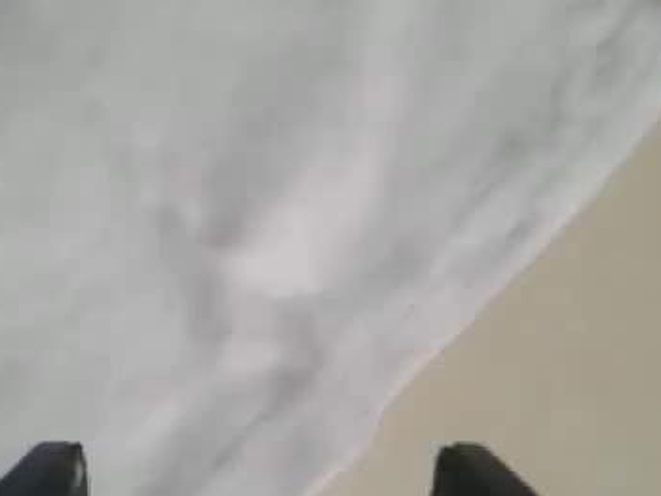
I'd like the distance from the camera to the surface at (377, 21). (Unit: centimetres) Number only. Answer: 20.2
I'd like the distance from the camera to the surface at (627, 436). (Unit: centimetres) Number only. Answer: 23.9
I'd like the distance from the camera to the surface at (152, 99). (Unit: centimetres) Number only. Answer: 18.3
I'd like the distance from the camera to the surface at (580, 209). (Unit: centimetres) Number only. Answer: 22.8
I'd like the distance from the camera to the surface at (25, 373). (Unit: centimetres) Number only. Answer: 17.7
